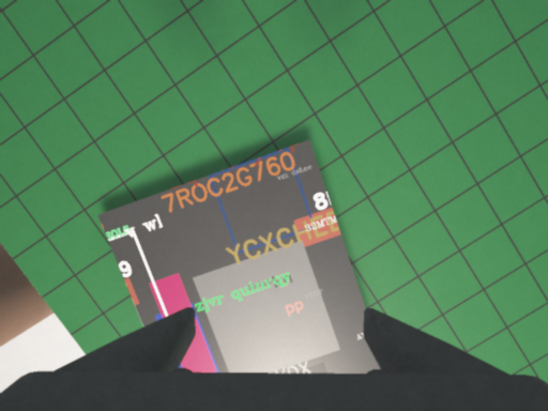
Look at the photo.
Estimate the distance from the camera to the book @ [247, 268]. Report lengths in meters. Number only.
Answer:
0.216
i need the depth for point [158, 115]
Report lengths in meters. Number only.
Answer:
0.215
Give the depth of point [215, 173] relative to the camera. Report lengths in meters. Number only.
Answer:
0.210
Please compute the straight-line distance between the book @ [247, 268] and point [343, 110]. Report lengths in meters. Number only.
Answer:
0.123
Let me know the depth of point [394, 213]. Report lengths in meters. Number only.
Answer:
0.221
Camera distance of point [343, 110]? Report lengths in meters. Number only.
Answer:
0.215
